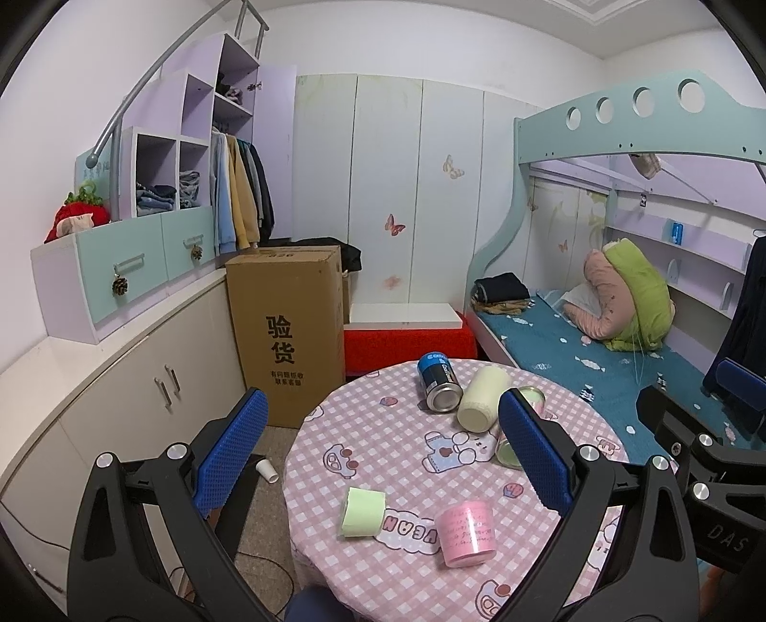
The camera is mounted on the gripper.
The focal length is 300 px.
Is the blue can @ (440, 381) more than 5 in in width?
No

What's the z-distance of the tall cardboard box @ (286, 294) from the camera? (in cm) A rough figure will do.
108

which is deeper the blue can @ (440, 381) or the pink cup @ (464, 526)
blue can

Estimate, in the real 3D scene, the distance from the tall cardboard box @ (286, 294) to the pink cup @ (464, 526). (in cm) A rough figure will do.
100

